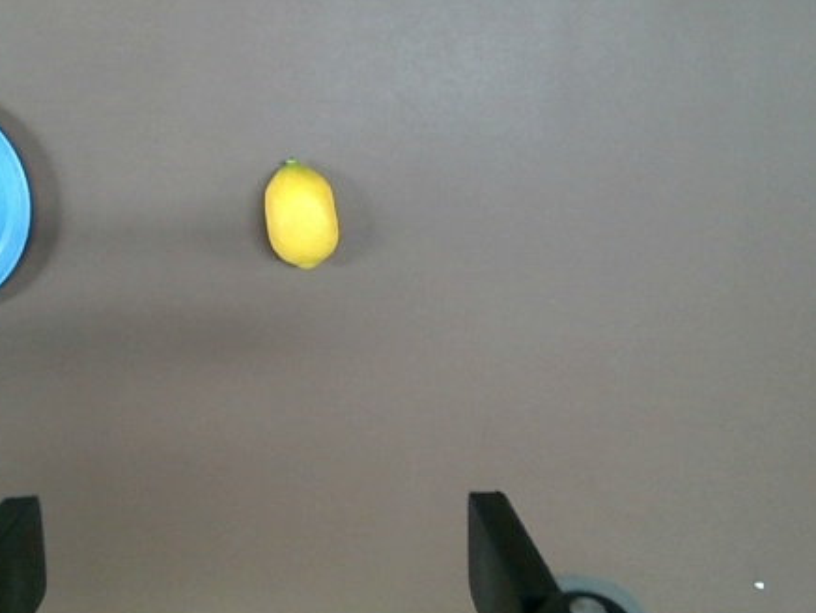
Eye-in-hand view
From the fingertips, the distance to the smooth oval yellow lemon at x=297, y=199 comes to 16.8 inches.
